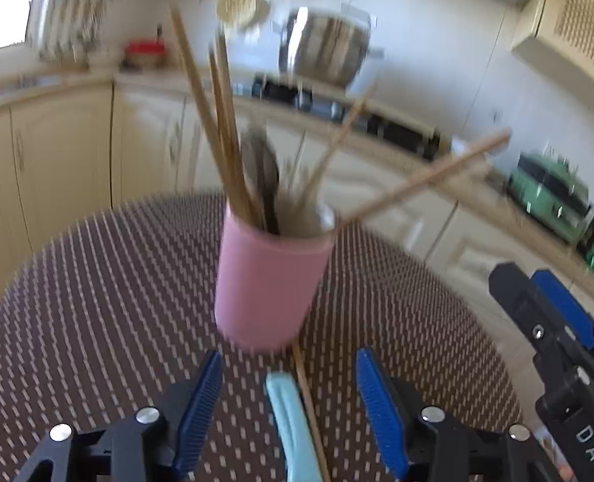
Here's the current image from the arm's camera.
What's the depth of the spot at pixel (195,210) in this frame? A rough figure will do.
That's 41 cm.
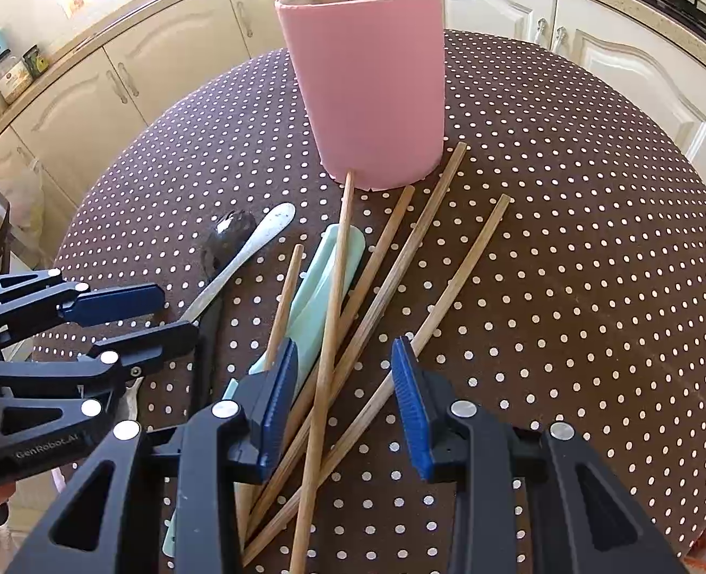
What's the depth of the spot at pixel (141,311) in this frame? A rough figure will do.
That's 16 cm.
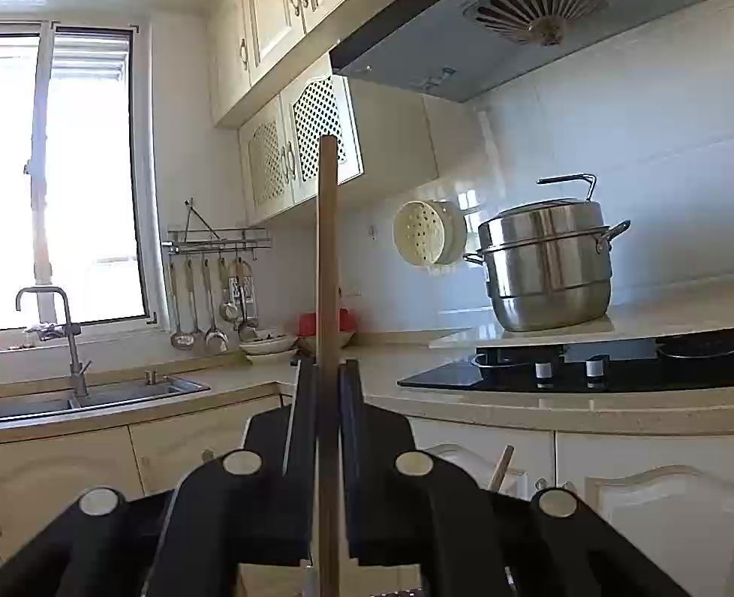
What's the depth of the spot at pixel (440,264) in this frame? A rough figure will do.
That's 150 cm.
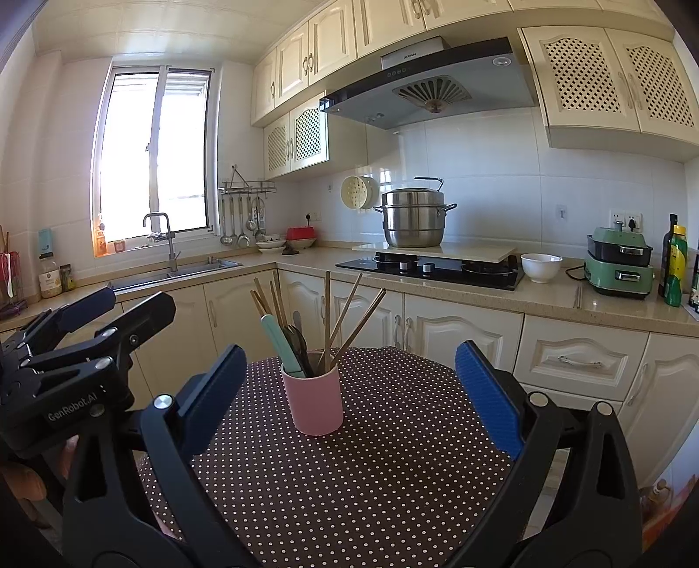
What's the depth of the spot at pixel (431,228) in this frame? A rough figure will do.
That's 108 cm.
